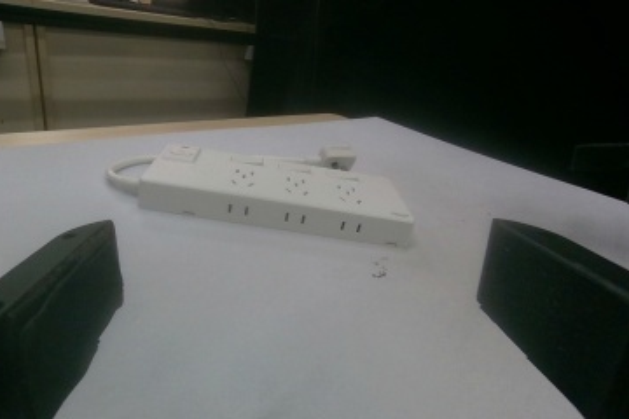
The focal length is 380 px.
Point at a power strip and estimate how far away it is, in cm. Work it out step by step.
Location: (235, 187)
Opposite edges: (144, 173), (411, 214)
Apparent size = sqrt((411 - 144)^2 + (214 - 173)^2) = 270 px
Actual size ≈ 21.1 cm
Distance = focal length * actual size / apparent size = 380 * 21.1 / 270 = 29.7 cm
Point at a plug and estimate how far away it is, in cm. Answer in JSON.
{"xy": [338, 156], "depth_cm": 38.4}
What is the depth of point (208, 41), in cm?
157.1
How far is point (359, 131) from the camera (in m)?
0.60
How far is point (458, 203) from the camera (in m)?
0.40
